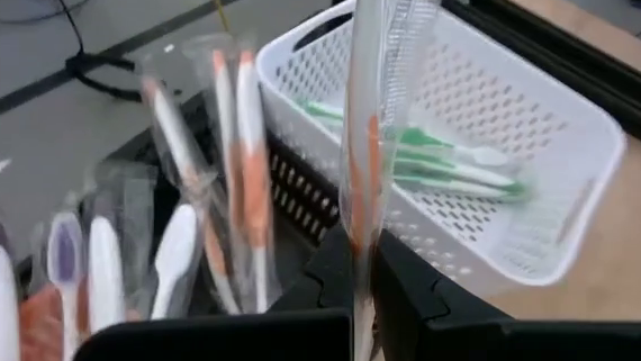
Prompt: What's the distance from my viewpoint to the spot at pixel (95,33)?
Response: 149.1 centimeters

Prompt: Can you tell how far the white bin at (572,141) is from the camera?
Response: 23.3 centimeters

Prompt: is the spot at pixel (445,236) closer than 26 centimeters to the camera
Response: Yes

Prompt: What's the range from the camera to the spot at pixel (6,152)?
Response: 116.2 centimeters

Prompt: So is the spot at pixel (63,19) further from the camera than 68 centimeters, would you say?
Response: Yes

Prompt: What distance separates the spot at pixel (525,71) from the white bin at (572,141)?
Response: 5.5 centimeters

